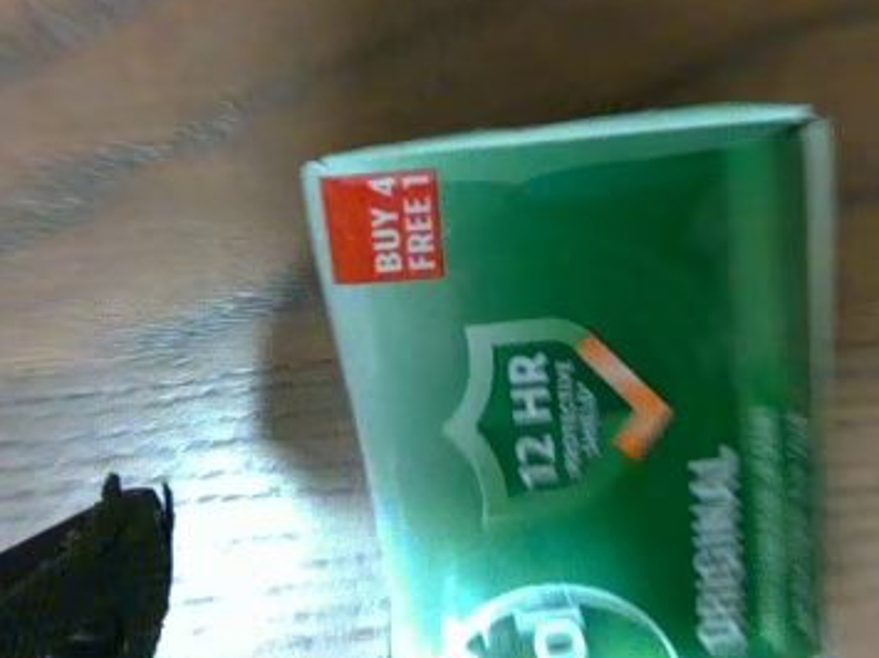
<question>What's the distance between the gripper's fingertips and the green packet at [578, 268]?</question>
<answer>38 millimeters</answer>
